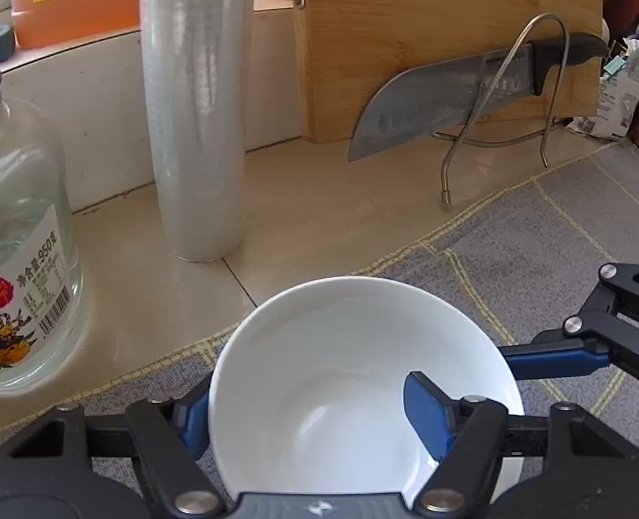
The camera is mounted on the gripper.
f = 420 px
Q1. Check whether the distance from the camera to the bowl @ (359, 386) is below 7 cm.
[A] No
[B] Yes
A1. [A] No

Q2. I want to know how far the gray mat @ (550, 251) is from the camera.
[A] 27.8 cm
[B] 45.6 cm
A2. [A] 27.8 cm

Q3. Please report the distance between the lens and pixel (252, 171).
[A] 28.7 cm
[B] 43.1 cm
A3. [A] 28.7 cm

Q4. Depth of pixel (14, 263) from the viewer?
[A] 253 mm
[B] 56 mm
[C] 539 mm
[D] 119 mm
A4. [D] 119 mm

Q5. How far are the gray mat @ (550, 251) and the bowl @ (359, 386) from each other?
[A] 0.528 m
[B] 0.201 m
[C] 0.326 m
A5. [B] 0.201 m

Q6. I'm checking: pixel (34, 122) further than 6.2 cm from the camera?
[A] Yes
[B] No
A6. [A] Yes

